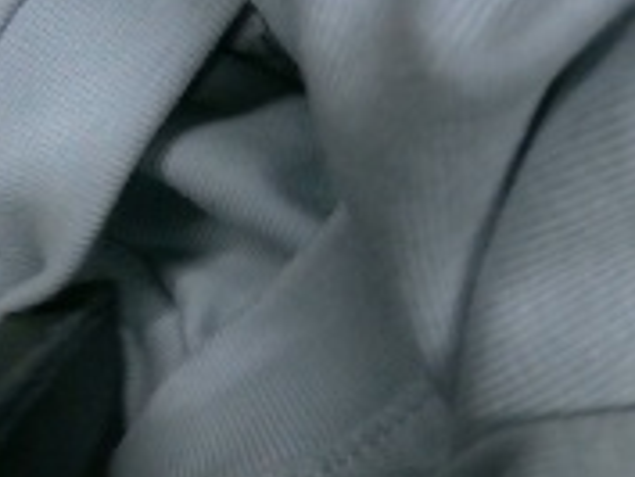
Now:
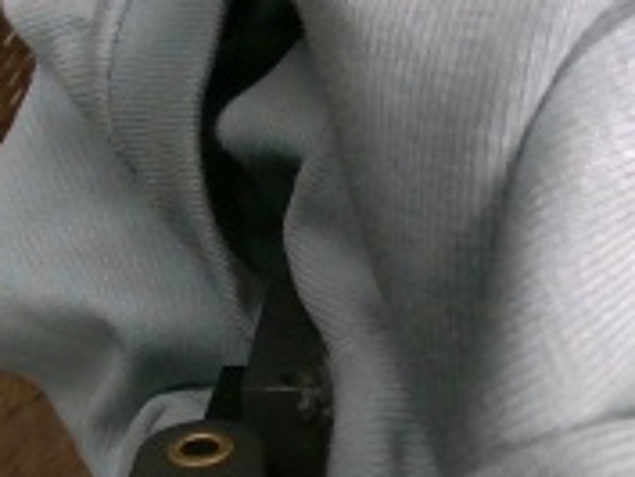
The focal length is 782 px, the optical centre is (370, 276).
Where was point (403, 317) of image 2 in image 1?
moved
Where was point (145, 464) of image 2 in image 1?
on the gripper
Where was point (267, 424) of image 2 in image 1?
on the gripper
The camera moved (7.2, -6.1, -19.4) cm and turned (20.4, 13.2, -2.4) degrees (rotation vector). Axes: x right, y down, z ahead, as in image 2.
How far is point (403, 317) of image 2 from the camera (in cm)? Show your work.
Match in image 1: it moved, so can't triangulate
Depth by eye ≈ 7.7 cm
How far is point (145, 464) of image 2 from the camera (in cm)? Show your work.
Match in image 1: it moves with the camera, so can't triangulate
Depth by eye ≈ 7.2 cm
